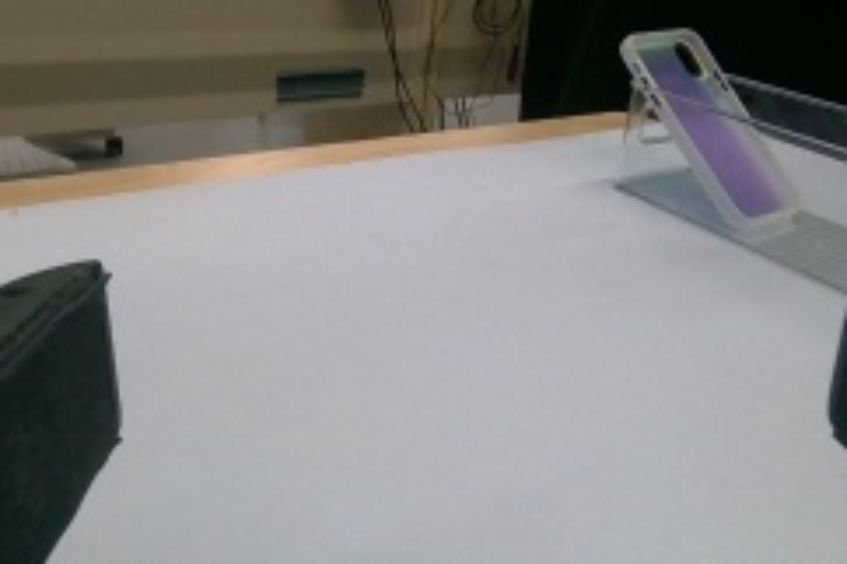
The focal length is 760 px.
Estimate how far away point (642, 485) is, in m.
0.252
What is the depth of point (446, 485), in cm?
24.5
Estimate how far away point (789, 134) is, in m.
0.440
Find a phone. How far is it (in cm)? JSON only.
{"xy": [684, 85], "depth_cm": 48.7}
